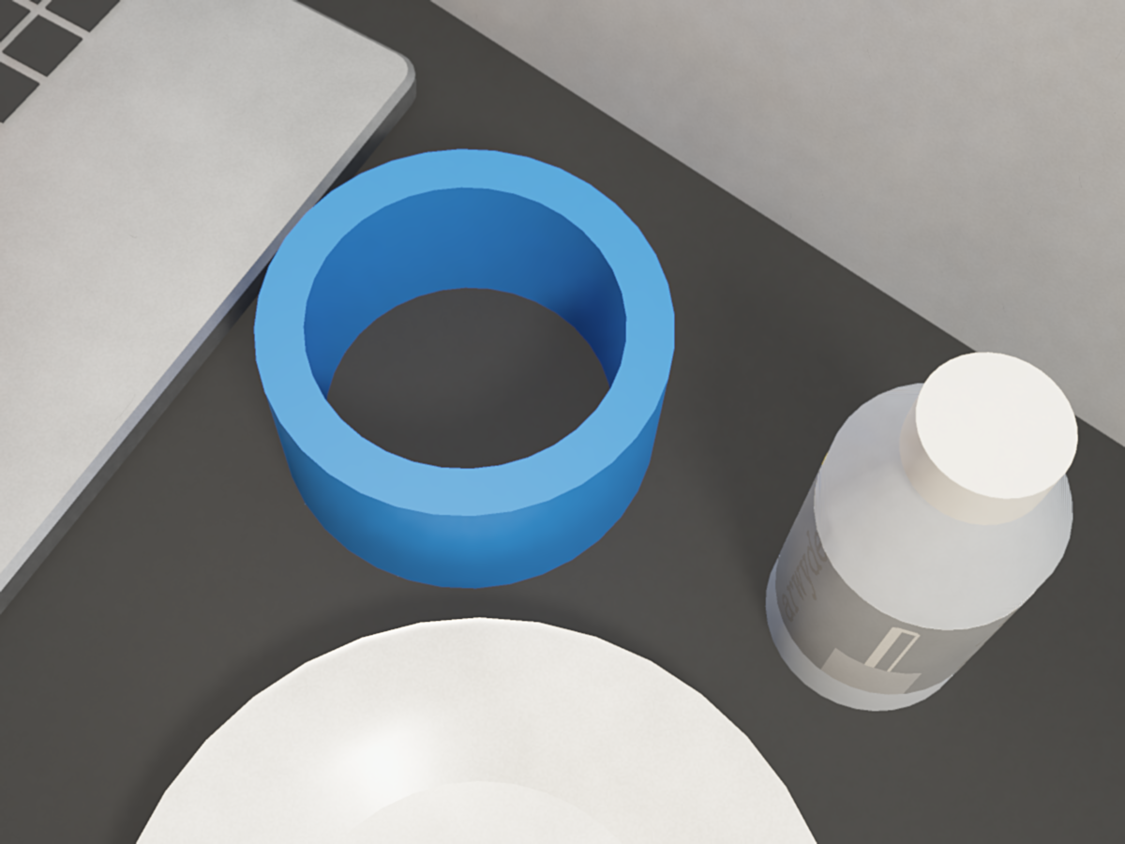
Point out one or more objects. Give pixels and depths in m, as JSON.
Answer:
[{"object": "bottle", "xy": [924, 532], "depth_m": 0.287}]

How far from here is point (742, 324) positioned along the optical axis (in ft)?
1.34

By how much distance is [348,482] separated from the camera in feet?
1.09

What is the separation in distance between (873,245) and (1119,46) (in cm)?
10.9

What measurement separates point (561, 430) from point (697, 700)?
0.279 ft

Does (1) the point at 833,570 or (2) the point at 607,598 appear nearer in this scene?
(1) the point at 833,570

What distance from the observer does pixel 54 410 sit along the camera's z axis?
0.38 metres

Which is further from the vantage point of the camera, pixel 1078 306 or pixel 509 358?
pixel 509 358

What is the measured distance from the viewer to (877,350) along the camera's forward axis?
40.6 cm

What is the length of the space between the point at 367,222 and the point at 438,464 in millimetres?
66

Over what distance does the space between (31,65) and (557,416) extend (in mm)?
181

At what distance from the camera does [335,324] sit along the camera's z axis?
383mm

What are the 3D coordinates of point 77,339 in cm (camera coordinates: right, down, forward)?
(-12.6, -2.1, 38.5)

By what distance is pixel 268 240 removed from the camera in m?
0.40

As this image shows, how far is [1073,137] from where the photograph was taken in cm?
32.6

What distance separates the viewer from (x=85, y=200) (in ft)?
1.32

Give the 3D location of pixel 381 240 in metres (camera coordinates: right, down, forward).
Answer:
(-0.046, -0.046, 0.375)

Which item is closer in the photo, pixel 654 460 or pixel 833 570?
pixel 833 570
